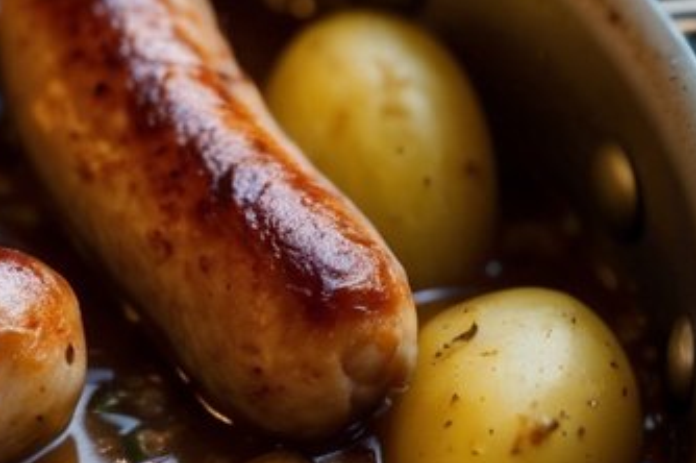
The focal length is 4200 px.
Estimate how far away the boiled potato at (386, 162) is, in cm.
67.9
